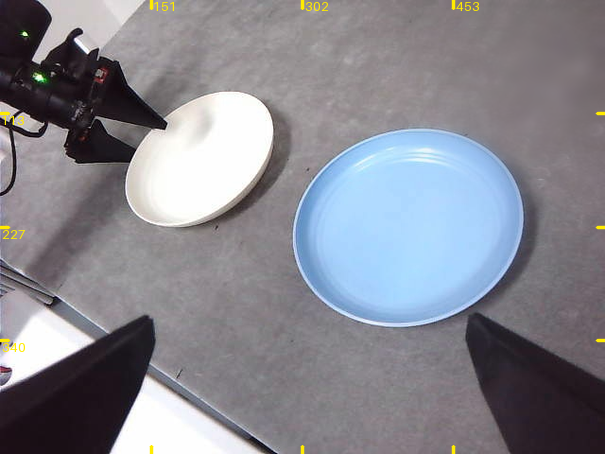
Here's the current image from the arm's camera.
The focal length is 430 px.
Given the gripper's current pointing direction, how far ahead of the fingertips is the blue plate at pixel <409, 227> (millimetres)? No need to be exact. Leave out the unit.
257
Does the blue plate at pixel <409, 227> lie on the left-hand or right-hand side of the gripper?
right
